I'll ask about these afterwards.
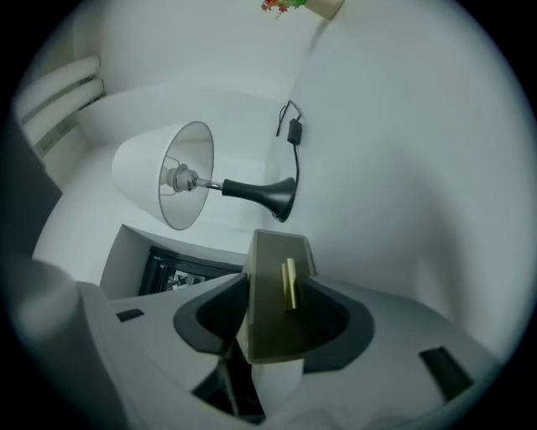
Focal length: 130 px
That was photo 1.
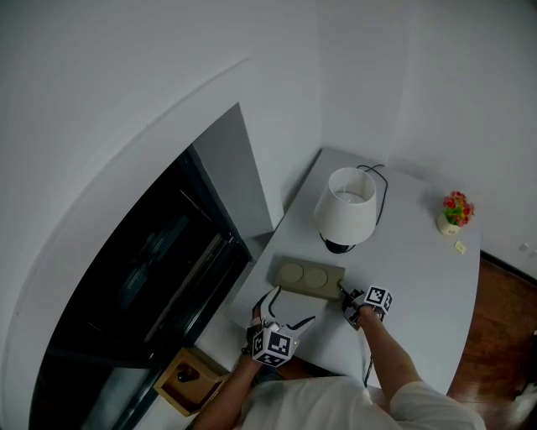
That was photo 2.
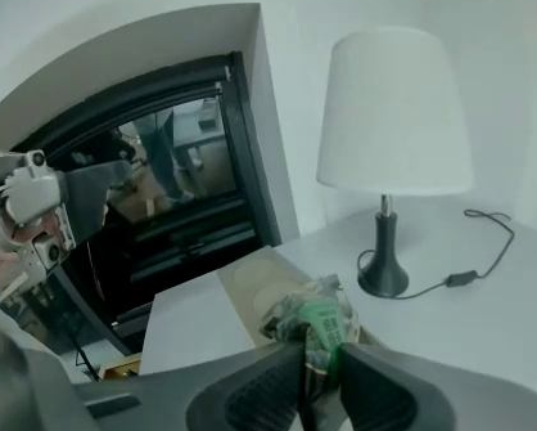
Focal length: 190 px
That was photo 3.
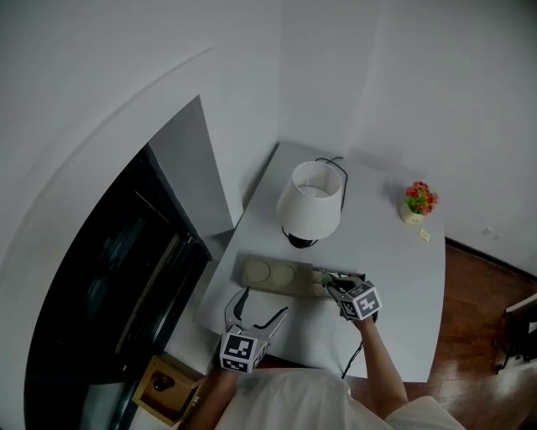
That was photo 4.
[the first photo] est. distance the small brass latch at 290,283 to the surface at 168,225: 21 centimetres.
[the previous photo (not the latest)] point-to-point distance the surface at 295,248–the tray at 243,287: 24 centimetres.
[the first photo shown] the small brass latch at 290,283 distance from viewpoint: 11 centimetres.
